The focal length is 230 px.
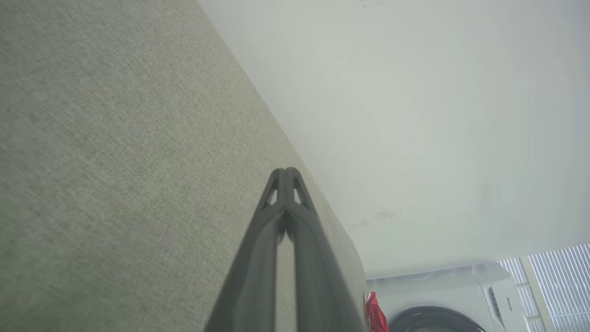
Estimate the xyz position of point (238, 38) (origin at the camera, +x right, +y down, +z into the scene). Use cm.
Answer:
(-13.7, -30.4, 57.0)

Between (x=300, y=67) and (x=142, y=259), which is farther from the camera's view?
(x=300, y=67)

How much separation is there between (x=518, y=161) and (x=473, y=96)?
1.024 ft

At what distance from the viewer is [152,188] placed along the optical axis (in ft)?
0.558

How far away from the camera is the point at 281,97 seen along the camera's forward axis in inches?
25.56

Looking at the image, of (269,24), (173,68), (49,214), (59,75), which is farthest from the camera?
(269,24)

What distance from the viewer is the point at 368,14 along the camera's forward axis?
20.16 inches

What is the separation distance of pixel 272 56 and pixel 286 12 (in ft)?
0.349

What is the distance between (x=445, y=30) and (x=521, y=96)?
0.304 meters

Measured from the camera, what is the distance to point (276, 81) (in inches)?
24.58

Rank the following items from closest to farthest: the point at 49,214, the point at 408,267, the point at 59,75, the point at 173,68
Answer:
the point at 49,214 → the point at 59,75 → the point at 173,68 → the point at 408,267

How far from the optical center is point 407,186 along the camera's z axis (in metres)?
0.801

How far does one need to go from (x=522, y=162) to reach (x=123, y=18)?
1.037 metres

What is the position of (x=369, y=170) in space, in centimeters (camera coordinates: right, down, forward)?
(26.2, 4.5, 77.4)

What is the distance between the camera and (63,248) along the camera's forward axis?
0.381 feet

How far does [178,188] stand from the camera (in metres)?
0.190

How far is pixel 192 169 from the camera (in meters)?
0.209

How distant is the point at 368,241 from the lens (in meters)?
1.009

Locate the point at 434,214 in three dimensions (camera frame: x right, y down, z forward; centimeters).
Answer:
(55.6, 22.5, 87.6)

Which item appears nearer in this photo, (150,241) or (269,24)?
(150,241)

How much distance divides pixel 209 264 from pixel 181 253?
0.030 metres

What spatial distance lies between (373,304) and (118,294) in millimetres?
574

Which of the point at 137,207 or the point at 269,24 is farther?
the point at 269,24
